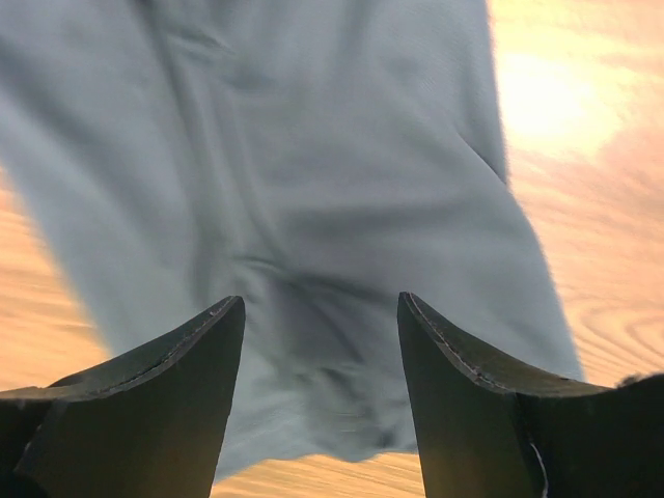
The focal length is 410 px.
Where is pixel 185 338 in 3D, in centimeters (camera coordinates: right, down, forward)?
(-3.7, 2.1, 10.0)

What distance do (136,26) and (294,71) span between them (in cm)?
6.6

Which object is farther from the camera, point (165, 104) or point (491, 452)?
point (165, 104)

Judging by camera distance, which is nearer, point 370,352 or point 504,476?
point 504,476

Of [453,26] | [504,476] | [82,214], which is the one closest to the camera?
[504,476]

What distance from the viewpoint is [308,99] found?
160 mm

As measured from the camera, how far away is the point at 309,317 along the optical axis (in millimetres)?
192

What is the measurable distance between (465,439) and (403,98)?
0.412 ft

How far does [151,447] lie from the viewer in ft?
0.25

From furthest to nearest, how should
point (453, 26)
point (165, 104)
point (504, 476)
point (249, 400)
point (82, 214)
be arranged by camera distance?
point (249, 400) → point (82, 214) → point (165, 104) → point (453, 26) → point (504, 476)

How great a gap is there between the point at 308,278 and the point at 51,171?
12.6 cm

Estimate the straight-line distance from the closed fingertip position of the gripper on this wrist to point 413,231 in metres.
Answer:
0.05

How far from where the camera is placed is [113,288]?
0.20m

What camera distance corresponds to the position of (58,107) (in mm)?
174

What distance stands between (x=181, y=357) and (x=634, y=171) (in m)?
0.17

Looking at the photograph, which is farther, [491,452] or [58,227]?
[58,227]

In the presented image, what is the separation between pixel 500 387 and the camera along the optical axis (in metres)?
0.07

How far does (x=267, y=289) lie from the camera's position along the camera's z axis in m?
0.19

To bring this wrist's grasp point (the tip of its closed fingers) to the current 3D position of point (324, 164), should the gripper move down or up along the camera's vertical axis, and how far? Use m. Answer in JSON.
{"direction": "up", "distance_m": 0.055}

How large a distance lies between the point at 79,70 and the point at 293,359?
15.7cm

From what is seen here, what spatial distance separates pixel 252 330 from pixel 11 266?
0.12m

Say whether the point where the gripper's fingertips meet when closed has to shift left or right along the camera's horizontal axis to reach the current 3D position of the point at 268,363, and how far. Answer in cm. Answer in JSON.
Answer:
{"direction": "left", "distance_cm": 2.7}

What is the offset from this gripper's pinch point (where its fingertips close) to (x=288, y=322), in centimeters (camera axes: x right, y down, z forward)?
(-1.6, 1.4, 4.5)

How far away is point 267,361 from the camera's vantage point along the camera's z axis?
0.20m

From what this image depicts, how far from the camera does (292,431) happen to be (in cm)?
21.3

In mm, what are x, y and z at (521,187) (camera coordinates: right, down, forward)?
(76, -26, 165)

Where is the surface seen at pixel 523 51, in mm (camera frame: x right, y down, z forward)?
(70, -74, 150)
